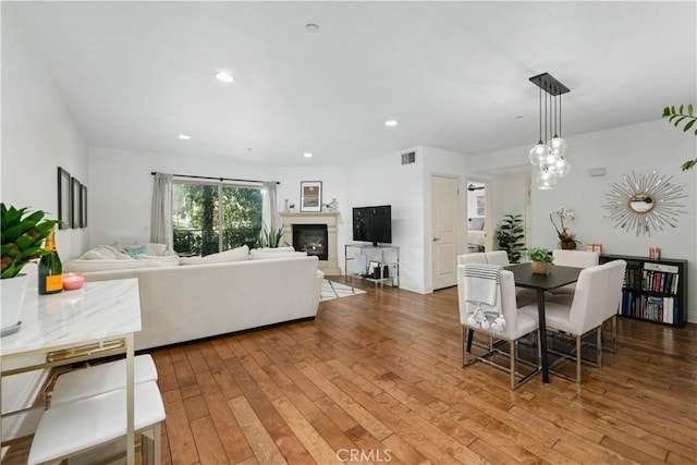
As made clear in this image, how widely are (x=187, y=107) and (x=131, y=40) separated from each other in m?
1.26

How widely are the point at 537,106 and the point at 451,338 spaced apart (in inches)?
106

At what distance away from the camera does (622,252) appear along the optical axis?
423 centimetres

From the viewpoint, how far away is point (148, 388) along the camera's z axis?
4.29ft

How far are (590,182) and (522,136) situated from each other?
116 cm

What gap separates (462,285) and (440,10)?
2001 mm

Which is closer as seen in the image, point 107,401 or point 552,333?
point 107,401

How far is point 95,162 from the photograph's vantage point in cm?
520

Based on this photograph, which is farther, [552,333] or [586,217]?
[586,217]

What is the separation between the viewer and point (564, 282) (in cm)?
251

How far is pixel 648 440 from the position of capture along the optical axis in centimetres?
174

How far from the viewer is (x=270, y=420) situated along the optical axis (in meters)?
1.95

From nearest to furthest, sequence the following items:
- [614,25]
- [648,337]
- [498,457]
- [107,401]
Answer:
[107,401] → [498,457] → [614,25] → [648,337]

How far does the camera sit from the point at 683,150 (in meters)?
3.78

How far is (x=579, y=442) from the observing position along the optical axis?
1730 mm

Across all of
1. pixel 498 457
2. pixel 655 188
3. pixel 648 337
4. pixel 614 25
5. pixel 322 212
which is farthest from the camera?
pixel 322 212

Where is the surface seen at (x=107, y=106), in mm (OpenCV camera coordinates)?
(-2613, -1369, 3365)

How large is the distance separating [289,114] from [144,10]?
6.18ft

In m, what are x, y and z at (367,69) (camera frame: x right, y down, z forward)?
(0.16, -1.34, 2.55)

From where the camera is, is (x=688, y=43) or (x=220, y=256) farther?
(x=220, y=256)

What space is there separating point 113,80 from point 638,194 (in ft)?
20.0

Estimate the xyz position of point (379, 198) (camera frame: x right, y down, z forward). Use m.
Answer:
(0.61, -0.66, 6.09)

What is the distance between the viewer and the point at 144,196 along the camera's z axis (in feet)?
18.5
